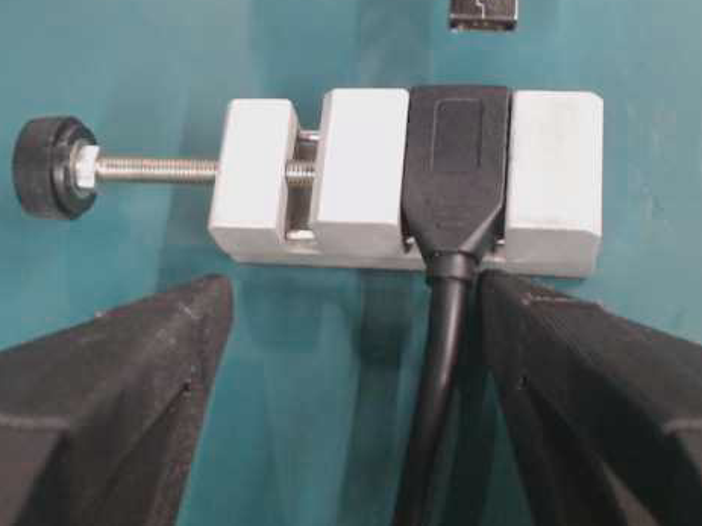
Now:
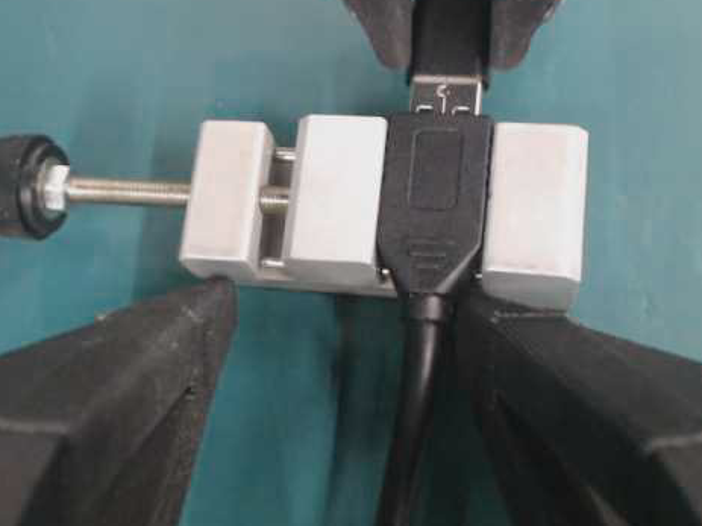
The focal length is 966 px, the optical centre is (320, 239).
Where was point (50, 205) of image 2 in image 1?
[82, 183]
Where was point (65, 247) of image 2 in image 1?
[96, 225]
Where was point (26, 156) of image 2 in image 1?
[59, 135]
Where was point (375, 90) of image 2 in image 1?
[398, 74]
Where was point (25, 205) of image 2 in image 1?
[58, 183]
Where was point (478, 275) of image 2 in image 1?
[502, 238]
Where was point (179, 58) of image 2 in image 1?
[208, 46]
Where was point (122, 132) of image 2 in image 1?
[151, 116]
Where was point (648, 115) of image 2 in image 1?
[664, 96]
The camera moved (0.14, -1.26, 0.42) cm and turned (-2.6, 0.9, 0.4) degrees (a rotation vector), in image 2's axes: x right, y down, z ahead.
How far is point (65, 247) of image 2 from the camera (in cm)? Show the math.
Match in image 1: (96, 225)
Lens distortion: small
With the camera's turn undone = (96, 225) rotated by (2.6, -0.9, -0.4) degrees = (79, 183)
Parallax in y = 183 - 247 = -64 px
Pixels from centre = 183 - 239 = -56 px
Depth = (focal length * move down - pixels from centre * move ahead) / parallax = (966 * (-1.26) - (-56) * 0.42) / (-64) = (-1217.16 - (-23.52)) / (-64) = -1193.64 / (-64) = 18.7 cm
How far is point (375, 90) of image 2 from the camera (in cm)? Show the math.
Match in image 1: (398, 74)
Lens distortion: small
With the camera's turn undone = (398, 74) rotated by (2.6, -0.9, -0.4) degrees = (382, 28)
Parallax in y = 28 - 90 = -62 px
Pixels from centre = 28 - 239 = -211 px
Depth = (focal length * move down - pixels from centre * move ahead) / parallax = (966 * (-1.26) - (-211) * 0.42) / (-62) = (-1217.16 - (-88.62)) / (-62) = -1128.54 / (-62) = 18.2 cm
